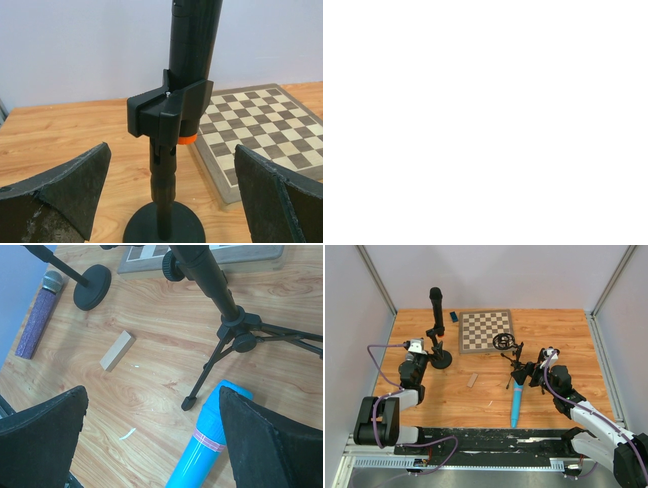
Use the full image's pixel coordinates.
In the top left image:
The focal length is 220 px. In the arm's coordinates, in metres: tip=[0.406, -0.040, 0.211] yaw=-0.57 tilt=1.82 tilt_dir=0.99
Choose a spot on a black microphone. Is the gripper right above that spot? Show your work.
Black microphone: at (192, 45)
Where the gripper would land: (172, 148)
Gap right in the image ≈ 0.016 m
Gap up in the image ≈ 0.055 m
Image right, in the arm's axes = (cos(yaw), sin(yaw)) = (cos(-0.57), sin(-0.57)) = (0.842, -0.540)
Image up, in the arm's axes = (-sin(yaw), cos(yaw)) = (0.540, 0.842)
Move = gap right · image right + gap up · image up = 0.016 · (0.842, -0.540) + 0.055 · (0.540, 0.842) = (0.043, 0.038) m
Target = tip + move = (0.406, -0.040) + (0.043, 0.038) = (0.449, -0.002) m
Distance to move = √(0.043² + 0.038²) = 0.057 m
Lined up (within 0.02 m)? 0.057 ≥ 0.02, so no
